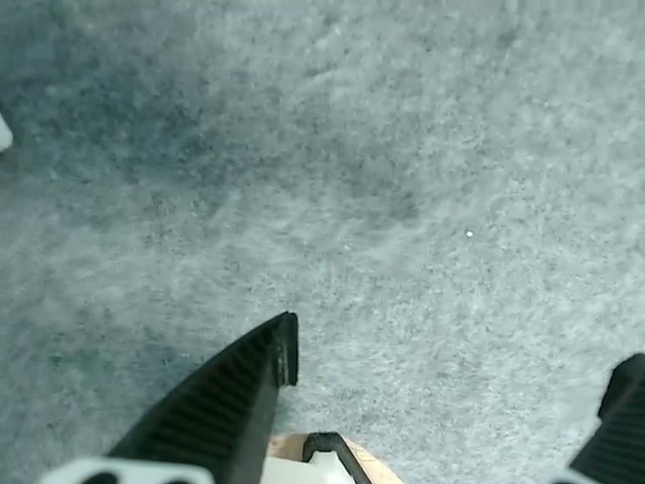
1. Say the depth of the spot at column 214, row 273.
7.1 inches
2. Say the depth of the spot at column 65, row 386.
7.6 inches
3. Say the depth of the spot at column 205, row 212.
6.8 inches
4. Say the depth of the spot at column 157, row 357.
7.4 inches
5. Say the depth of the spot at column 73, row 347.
7.4 inches
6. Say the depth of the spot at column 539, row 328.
7.6 inches
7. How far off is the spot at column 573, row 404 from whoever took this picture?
8.0 inches
